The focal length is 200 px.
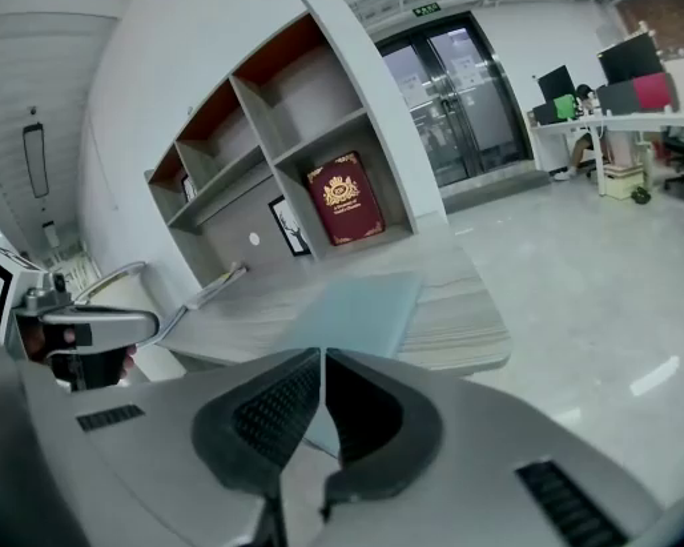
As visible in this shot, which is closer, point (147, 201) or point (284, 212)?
point (284, 212)

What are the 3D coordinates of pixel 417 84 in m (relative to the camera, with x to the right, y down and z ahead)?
(1.127, -2.617, 2.034)

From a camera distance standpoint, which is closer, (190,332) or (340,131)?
(340,131)

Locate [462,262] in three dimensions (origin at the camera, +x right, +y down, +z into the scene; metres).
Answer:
(0.163, -0.012, 0.251)

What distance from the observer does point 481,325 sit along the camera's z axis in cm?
15.9

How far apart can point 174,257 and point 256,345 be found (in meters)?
1.119

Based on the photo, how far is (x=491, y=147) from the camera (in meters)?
2.194

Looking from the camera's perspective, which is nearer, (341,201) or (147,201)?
(341,201)

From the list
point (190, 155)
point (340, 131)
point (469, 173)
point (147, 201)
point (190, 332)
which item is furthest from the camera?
point (469, 173)

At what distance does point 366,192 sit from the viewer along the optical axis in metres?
0.474

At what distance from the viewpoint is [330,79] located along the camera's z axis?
37.8 centimetres

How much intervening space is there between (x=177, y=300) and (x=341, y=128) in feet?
5.163

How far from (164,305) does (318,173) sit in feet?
6.007

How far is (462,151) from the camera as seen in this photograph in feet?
7.736

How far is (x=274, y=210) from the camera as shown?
0.607 meters

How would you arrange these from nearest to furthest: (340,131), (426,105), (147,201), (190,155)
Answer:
(340,131) < (190,155) < (147,201) < (426,105)

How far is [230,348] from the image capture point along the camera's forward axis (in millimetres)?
293

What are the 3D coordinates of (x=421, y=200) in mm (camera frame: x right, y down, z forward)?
(211, -189, 489)

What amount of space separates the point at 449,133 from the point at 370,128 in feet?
9.416

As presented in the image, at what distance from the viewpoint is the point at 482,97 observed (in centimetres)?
187.0

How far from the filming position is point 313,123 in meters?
0.451

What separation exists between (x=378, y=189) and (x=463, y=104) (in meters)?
3.066

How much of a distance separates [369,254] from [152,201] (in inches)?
48.35
